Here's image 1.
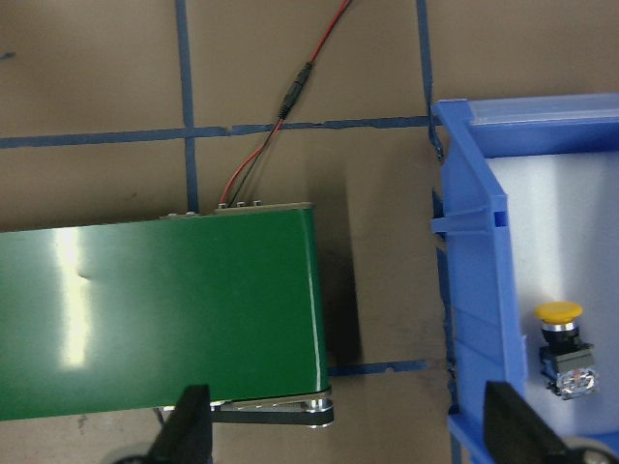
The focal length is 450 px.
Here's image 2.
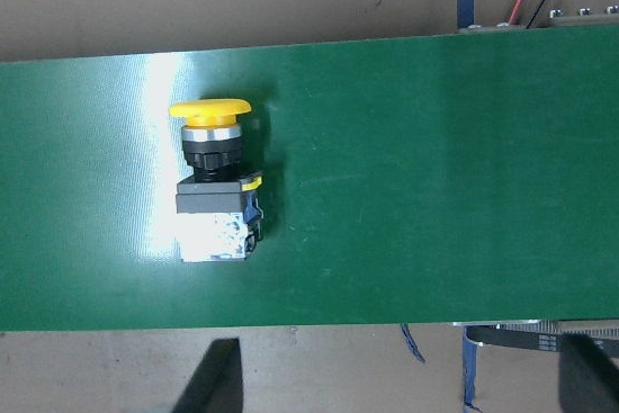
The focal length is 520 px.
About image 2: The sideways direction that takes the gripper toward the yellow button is left.
